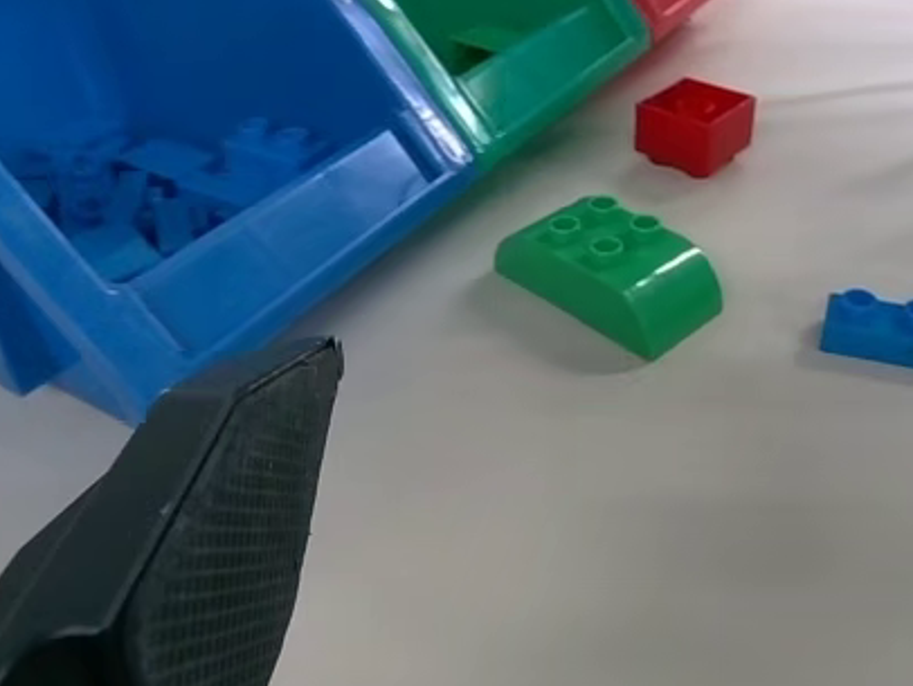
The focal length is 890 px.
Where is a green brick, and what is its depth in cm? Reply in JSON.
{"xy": [601, 259], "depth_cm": 24.0}
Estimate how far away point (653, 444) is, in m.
0.215
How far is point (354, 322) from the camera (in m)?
0.256
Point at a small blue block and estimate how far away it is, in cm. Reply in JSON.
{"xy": [905, 336], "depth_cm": 22.8}
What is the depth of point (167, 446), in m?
0.070
